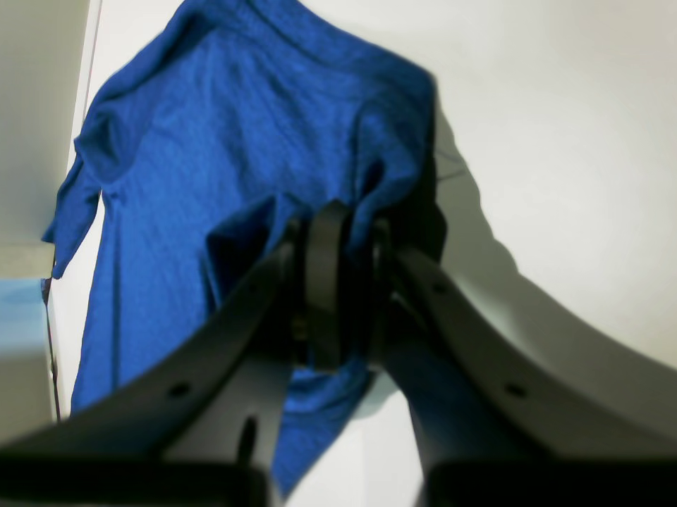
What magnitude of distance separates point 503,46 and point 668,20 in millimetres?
41

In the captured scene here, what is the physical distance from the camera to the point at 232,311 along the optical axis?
3.16 inches

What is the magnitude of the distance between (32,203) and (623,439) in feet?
2.621

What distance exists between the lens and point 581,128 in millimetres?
97

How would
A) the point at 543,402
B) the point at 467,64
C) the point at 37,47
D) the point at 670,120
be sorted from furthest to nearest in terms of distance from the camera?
1. the point at 37,47
2. the point at 467,64
3. the point at 670,120
4. the point at 543,402

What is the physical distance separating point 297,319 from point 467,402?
0.048 metres

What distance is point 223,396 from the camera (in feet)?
0.202

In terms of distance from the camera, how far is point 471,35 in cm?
12.0

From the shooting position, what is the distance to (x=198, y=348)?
7.0cm

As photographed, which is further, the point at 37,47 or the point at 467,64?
the point at 37,47

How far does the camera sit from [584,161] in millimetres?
97

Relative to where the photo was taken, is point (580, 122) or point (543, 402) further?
point (580, 122)

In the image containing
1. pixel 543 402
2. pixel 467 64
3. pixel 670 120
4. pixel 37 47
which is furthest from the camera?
pixel 37 47

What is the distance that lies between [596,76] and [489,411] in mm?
91

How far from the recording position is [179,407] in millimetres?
56

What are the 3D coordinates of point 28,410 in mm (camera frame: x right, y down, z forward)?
(-557, 283, 730)

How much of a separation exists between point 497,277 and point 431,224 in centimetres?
2.7

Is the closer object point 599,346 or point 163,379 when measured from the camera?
point 163,379

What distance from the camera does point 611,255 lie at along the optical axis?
93 millimetres

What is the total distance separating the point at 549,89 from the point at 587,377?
0.260 feet

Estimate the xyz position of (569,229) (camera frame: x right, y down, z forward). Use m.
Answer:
(0.063, -0.006, 0.101)

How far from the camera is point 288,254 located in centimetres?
9.6

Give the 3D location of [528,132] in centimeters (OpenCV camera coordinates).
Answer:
(5.5, -3.5, 10.7)
